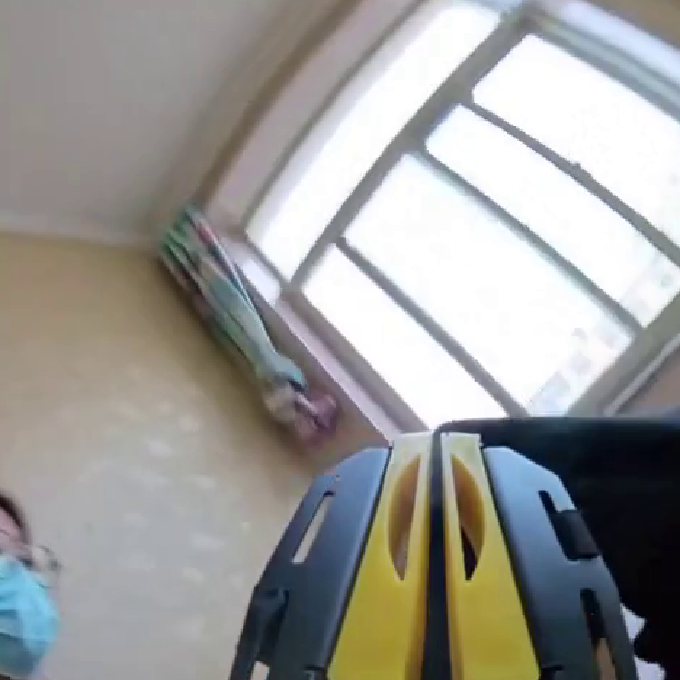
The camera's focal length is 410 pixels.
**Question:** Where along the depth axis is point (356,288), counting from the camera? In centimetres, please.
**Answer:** Roughly 174.6 centimetres.

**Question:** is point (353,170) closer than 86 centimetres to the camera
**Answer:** No.

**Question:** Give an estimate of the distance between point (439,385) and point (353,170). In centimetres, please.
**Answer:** approx 105.0 centimetres

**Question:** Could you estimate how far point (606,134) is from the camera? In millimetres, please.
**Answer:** Approximately 1244 millimetres.

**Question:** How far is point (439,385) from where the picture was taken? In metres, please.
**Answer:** Approximately 1.487 metres.

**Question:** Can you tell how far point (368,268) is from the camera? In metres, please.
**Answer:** About 1.721 metres.

